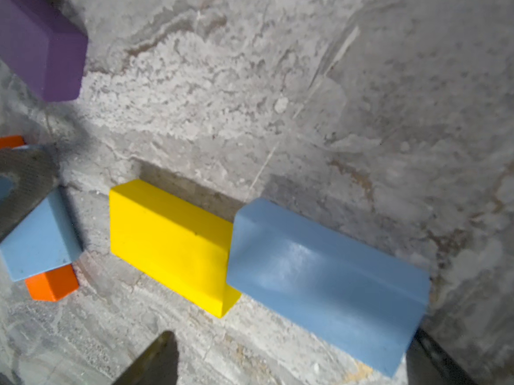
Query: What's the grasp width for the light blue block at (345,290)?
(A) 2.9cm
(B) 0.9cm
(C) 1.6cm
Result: (A)
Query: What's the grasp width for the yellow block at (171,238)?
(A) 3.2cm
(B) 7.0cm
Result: (A)
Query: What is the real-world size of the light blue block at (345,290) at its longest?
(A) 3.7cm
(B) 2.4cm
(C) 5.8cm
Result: (C)
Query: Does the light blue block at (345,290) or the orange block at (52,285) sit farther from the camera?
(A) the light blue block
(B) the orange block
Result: (B)
